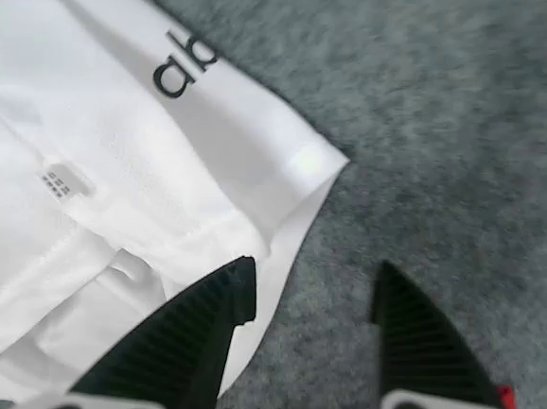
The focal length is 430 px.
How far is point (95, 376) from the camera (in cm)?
8.1
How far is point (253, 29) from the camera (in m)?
0.168
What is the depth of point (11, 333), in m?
0.196
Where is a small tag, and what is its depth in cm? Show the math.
Position in the image: (62, 183)
Edges: (47, 168), (74, 195)
Size in pixels = √((74 - 47)² + (195 - 168)²) = 38 px
Real size ≈ 1.5 cm
Distance from the camera = focal length × real size / size in pixels = 430 × 1.5 / 38 = 17.0 cm
